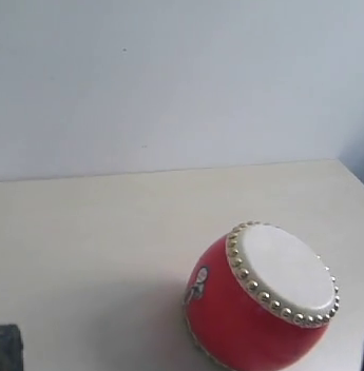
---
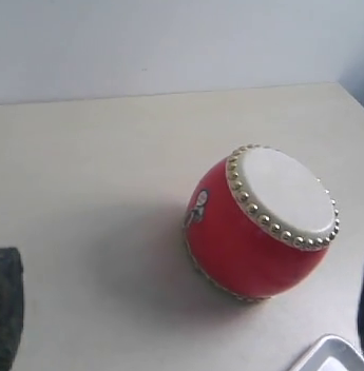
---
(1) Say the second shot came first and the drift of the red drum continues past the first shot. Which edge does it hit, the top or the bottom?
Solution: the bottom
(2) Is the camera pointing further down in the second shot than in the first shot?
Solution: yes
